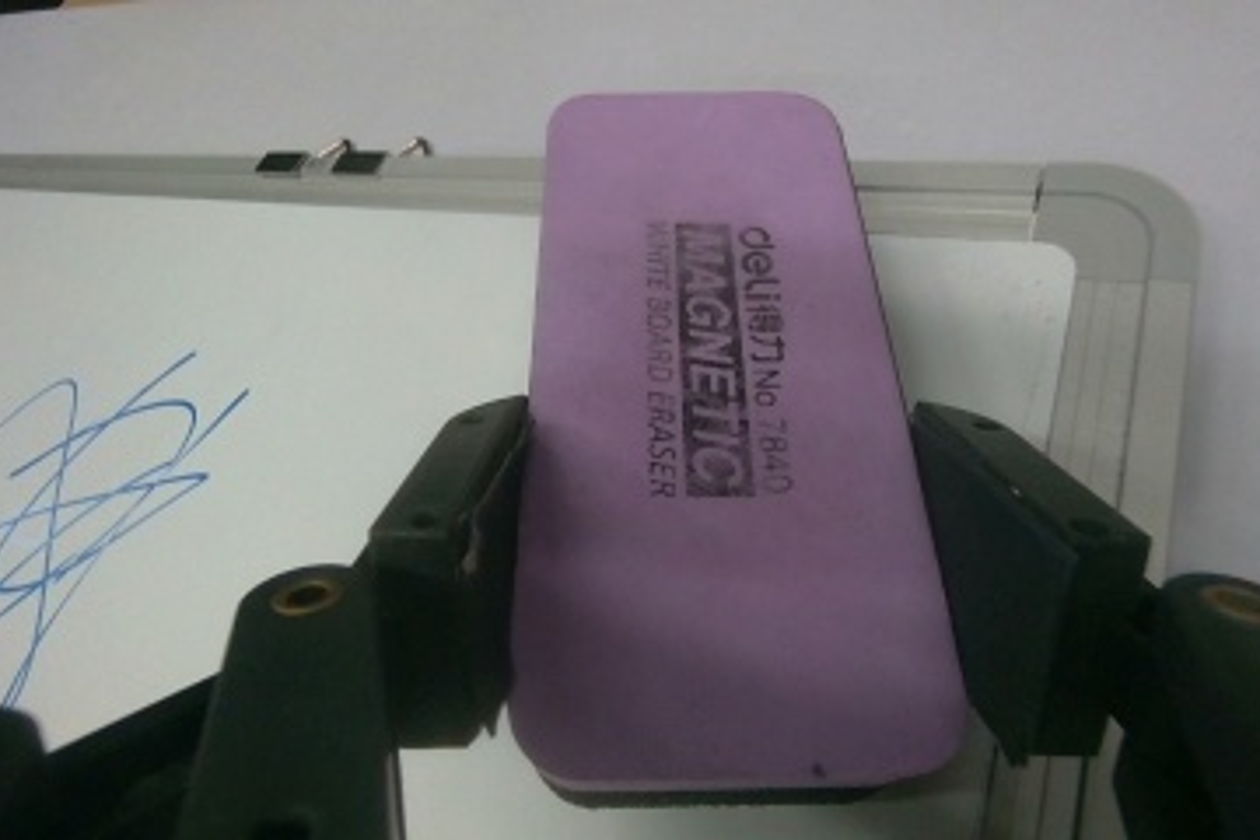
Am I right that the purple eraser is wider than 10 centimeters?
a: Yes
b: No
b

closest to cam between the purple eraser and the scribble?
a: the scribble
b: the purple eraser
b

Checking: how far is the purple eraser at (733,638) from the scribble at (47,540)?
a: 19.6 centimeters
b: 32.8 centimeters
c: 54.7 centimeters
a

